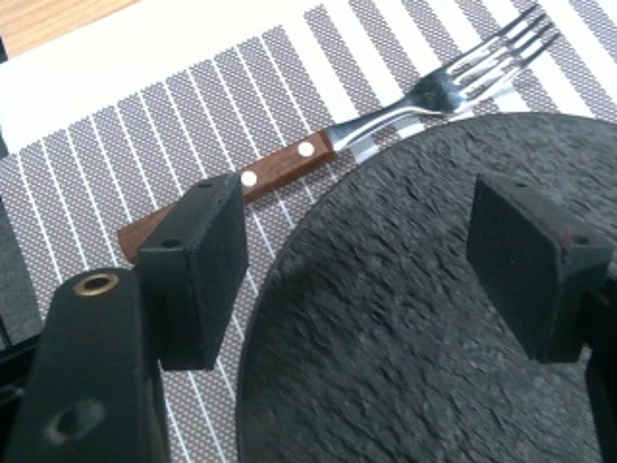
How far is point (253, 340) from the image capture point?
0.537 ft

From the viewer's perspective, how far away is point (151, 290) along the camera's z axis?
0.078m

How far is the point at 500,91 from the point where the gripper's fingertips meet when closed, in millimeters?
141

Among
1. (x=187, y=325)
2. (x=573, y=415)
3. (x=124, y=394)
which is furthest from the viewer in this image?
(x=573, y=415)

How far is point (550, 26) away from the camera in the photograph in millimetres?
207

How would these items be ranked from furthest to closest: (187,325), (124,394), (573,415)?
(573,415), (187,325), (124,394)

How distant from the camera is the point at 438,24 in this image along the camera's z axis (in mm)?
217

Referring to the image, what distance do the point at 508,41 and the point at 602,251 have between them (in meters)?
0.176

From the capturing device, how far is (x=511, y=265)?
90 mm

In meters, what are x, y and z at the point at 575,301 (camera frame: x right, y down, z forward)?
(0.050, 0.013, 0.075)

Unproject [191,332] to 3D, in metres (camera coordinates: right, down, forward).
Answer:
(-0.022, 0.019, 0.081)

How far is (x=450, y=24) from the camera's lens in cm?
21.7

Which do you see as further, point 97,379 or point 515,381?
point 515,381

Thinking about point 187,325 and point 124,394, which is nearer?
point 124,394

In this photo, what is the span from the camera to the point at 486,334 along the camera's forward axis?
15.8 cm

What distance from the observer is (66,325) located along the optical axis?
66mm

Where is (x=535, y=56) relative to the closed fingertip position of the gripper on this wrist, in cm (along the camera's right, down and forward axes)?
(10.2, -8.4, 9.6)

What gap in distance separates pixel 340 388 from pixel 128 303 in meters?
0.104

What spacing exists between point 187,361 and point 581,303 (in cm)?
7.6

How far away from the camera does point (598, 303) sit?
0.072 metres

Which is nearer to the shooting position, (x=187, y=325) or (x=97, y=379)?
(x=97, y=379)

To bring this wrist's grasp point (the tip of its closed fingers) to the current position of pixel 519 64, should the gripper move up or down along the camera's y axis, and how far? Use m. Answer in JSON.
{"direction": "up", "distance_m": 0.079}

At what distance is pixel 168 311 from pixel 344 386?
9.5 cm

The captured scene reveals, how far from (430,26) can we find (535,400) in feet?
0.611

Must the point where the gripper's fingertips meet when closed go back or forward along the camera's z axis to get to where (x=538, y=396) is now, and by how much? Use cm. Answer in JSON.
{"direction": "forward", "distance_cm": 4.4}

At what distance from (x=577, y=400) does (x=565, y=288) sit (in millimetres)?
106

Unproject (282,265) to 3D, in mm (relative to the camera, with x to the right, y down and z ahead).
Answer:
(-10, 14, 172)
